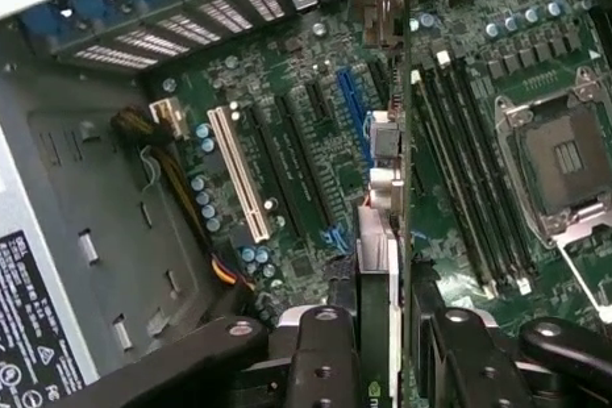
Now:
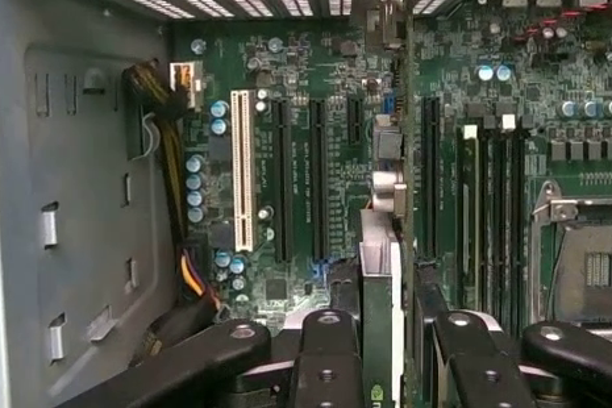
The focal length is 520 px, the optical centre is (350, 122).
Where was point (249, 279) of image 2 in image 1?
[276, 265]
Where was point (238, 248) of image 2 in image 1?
[257, 239]
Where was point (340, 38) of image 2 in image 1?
[283, 38]
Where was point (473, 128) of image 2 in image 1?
[415, 72]
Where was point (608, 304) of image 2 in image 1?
[588, 184]
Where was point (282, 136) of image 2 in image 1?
[262, 135]
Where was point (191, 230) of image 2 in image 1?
[214, 240]
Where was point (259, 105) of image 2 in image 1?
[234, 115]
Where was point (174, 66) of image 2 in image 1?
[153, 106]
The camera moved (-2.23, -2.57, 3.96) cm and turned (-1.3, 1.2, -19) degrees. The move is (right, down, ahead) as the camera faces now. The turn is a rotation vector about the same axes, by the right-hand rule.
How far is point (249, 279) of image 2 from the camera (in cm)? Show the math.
Match in image 1: (276, 265)
Lens distortion: small
Corrected for the turn = (276, 265) rotated by (1.3, -1.2, 19) degrees = (225, 220)
Shift in y = 220 - 279 = -59 px
Pixels from centre = 220 - 122 = 98 px
Depth = (focal length · move down - pixels from centre · move ahead) / shift = (520 · (-2.57) - 98 · 3.96) / (-59) = (-1336.4 - 388.08) / (-59) = -1724.48 / (-59) = 29.2 cm
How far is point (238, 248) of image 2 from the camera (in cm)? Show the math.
Match in image 1: (257, 239)
Lens distortion: small
Corrected for the turn = (257, 239) rotated by (1.3, -1.2, 19) degrees = (215, 189)
Shift in y = 189 - 248 = -59 px
Pixels from centre = 189 - 122 = 67 px
Depth = (focal length · move down - pixels from centre · move ahead) / shift = (520 · (-2.57) - 67 · 3.96) / (-59) = (-1336.4 - 265.32) / (-59) = -1601.72 / (-59) = 27.1 cm
